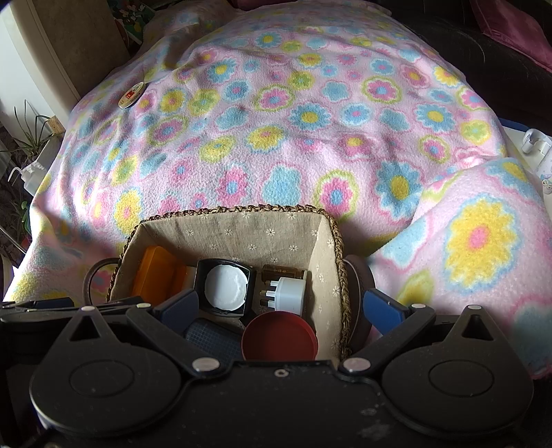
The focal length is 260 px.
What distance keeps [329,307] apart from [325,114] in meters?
0.278

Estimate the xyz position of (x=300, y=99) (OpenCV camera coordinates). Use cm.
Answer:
(2.7, -21.0, 38.2)

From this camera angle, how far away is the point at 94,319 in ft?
0.210

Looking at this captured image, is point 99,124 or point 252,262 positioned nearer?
point 252,262

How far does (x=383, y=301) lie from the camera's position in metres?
0.102

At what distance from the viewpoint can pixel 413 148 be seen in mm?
284

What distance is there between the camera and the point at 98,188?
32.3cm

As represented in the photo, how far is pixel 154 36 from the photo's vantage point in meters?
0.637

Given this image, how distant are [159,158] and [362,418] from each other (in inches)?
14.79

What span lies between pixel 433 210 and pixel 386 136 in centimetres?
15.9

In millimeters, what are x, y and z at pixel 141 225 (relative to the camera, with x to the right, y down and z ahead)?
(-166, -3, 268)

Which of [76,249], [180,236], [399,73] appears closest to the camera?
[180,236]

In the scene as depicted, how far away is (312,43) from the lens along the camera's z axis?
446 millimetres

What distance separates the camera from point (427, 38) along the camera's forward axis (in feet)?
1.913

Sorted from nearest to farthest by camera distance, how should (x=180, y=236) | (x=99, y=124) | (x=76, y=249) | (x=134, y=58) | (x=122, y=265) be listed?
(x=122, y=265) < (x=180, y=236) < (x=76, y=249) < (x=99, y=124) < (x=134, y=58)

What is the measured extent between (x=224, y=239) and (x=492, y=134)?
1.227 ft

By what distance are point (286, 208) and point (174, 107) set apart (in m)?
0.322

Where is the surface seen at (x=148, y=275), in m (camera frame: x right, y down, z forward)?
(-0.147, 0.052, 0.252)

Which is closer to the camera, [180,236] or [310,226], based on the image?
[310,226]

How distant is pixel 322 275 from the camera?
0.235m

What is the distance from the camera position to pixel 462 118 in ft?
0.956

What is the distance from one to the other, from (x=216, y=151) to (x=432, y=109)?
0.323 m

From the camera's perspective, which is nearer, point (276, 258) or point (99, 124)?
point (276, 258)
